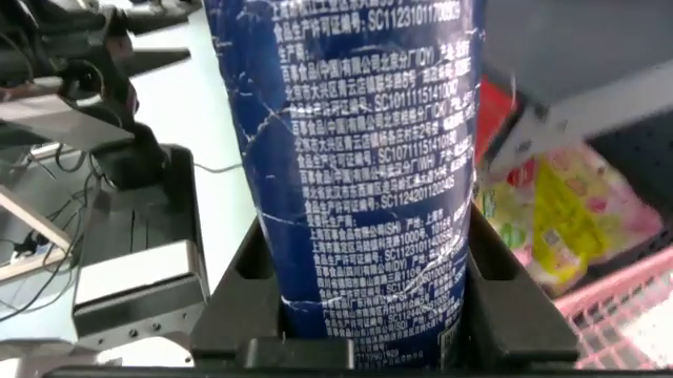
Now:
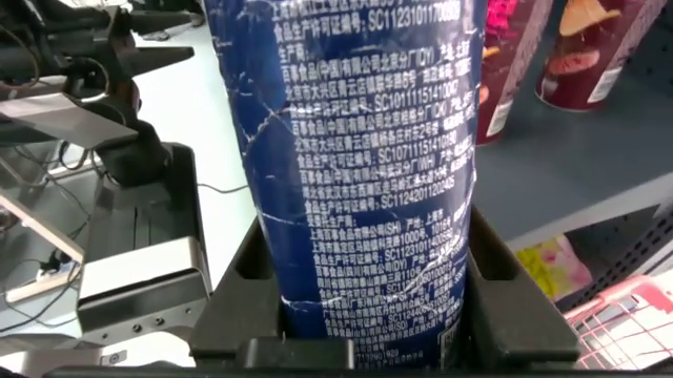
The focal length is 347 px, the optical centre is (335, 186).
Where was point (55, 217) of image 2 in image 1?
[34, 199]
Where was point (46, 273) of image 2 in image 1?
[21, 255]
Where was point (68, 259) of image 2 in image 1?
[46, 241]
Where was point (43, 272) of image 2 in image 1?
[18, 254]
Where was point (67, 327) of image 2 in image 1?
[45, 312]
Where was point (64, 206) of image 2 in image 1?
[46, 187]
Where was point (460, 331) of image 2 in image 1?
on the gripper
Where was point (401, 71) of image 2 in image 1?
on the gripper
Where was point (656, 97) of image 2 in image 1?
out of view
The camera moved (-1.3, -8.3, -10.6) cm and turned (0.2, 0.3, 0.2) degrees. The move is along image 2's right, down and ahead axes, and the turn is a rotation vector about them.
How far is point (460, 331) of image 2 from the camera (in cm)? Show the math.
In image 1: it moves with the camera, so can't triangulate
Depth by eye ~ 8.3 cm
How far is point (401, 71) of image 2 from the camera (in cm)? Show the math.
In image 1: it moves with the camera, so can't triangulate
Depth by eye ~ 5.2 cm
